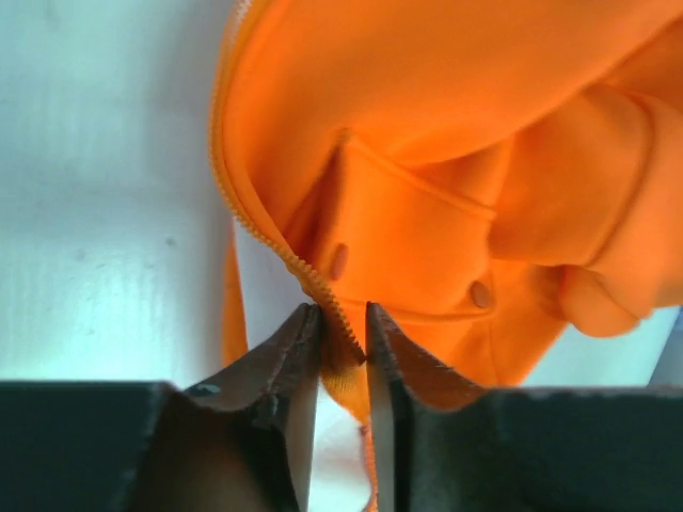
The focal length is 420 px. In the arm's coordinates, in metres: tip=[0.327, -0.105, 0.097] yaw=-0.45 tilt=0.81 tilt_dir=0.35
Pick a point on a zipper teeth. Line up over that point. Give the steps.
Zipper teeth: at (258, 228)
Going straight down, the gripper lands at: (250, 254)
Gap right in the image ≈ -0.021 m
Gap up in the image ≈ 0.029 m
Image right, in the arm's axes = (cos(yaw), sin(yaw)) = (cos(-0.45), sin(-0.45)) = (0.900, -0.435)
Image up, in the arm's axes = (-sin(yaw), cos(yaw)) = (0.435, 0.900)
Move = gap right × image right + gap up × image up = -0.021 × (0.900, -0.435) + 0.029 × (0.435, 0.900) = (-0.006, 0.035) m
New position = tip + move = (0.327, -0.105) + (-0.006, 0.035) = (0.321, -0.070) m
Length of the move = √((-0.006)² + 0.035²) = 0.036 m
Lined up to begin with (within 0.02 m)? 0.036 ≥ 0.02, so no
